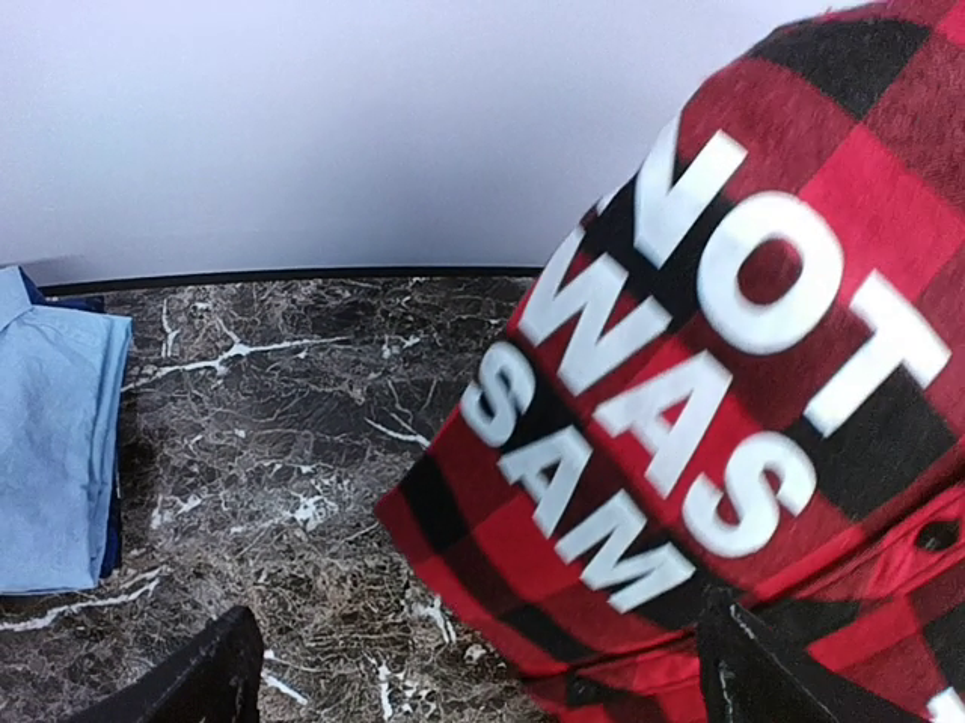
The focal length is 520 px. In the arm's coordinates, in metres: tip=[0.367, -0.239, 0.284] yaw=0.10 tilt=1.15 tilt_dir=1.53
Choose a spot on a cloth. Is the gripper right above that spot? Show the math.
Cloth: at (62, 354)
Where the gripper would land: (359, 699)
Gap right in the picture ≈ -0.234 m
Gap up in the picture ≈ 0.160 m
Picture right, in the arm's axes = (cos(yaw), sin(yaw)) = (cos(0.10), sin(0.10)) = (0.995, 0.100)
Picture up, in the arm's axes = (-sin(yaw), cos(yaw)) = (-0.100, 0.995)
Move = gap right * picture right + gap up * picture up = -0.234 * (0.995, 0.100) + 0.160 * (-0.100, 0.995) = (-0.249, 0.136) m
Goal = tip + move = (0.367, -0.239) + (-0.249, 0.136) = (0.118, -0.103) m
Distance to move = sqrt((-0.249)^2 + 0.136^2) = 0.284 m
Lined up (within 0.02 m)? 0.284 >= 0.02, so no
